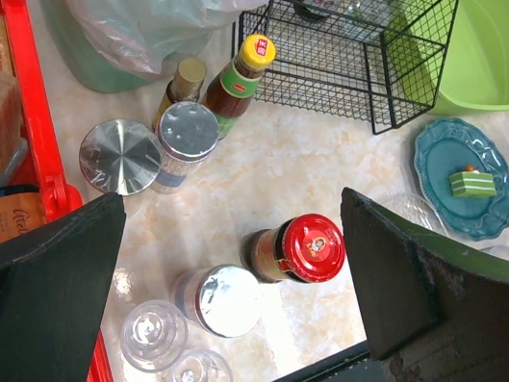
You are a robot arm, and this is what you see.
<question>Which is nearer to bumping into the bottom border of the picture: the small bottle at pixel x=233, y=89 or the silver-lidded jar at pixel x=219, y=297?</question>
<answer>the silver-lidded jar</answer>
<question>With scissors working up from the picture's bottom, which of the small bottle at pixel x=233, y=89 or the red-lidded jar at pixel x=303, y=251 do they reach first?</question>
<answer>the red-lidded jar</answer>
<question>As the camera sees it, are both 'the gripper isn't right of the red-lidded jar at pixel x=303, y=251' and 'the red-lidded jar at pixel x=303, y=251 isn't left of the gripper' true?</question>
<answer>yes</answer>
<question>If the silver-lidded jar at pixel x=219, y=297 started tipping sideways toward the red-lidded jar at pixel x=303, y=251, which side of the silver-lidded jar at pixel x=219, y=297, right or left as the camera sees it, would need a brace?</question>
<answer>right</answer>
